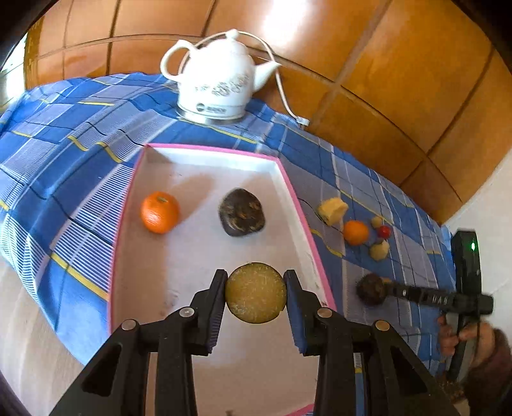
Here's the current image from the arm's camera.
From the camera's viewpoint, the closer of the round yellow-green fruit slice at column 255, row 293 and the white kettle at column 218, row 86 is the round yellow-green fruit slice.
To grasp the dark lumpy fruit at column 242, row 216, the gripper must open about five centimetres.
The distance from the dark lumpy fruit at column 242, row 216 to the tray at column 281, row 208 is eight centimetres.
In the real scene, the white kettle at column 218, row 86 and the round yellow-green fruit slice at column 255, row 293 are separated by thirty-four centimetres, point to point.
From where the picture was taken, the dark lumpy fruit at column 242, row 216 is about nineteen centimetres away.
